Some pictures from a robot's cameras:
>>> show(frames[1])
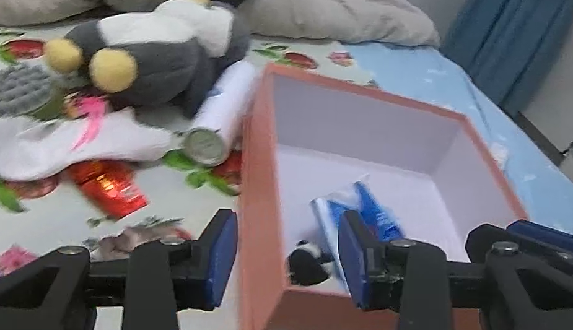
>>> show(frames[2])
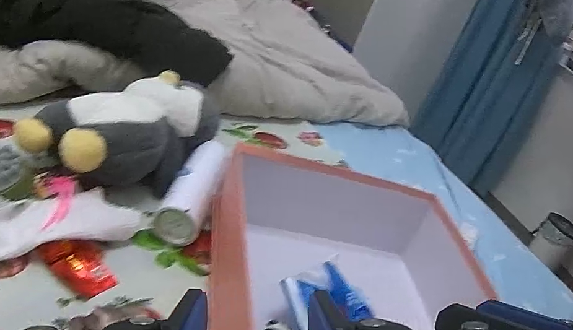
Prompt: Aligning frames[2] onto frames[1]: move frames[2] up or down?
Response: up

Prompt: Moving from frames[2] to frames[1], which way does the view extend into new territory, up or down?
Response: down

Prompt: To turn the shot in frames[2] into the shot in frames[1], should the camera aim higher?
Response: no

